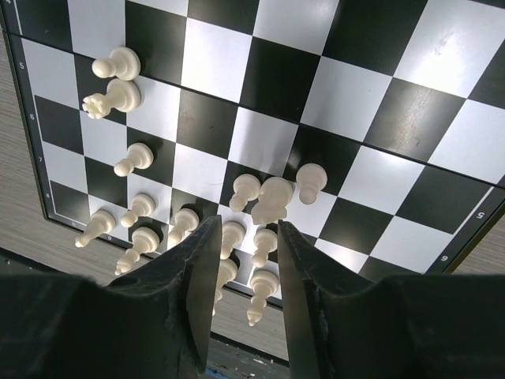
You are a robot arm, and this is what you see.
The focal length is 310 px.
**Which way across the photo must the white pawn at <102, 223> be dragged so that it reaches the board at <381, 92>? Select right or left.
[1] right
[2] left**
1

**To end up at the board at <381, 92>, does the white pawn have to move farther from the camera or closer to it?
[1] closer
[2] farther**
1

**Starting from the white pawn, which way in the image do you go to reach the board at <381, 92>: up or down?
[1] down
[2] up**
2

